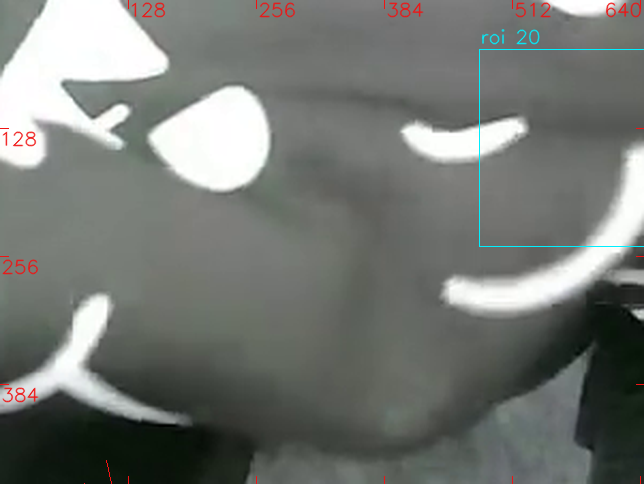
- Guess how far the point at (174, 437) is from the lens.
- 0.106 metres
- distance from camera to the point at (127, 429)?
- 0.106 metres
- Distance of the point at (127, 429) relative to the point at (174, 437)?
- 0.005 metres
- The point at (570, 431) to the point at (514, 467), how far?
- 0.010 metres
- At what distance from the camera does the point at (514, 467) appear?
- 0.143 metres
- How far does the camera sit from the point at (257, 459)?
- 0.140 metres
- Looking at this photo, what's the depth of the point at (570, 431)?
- 0.143 metres
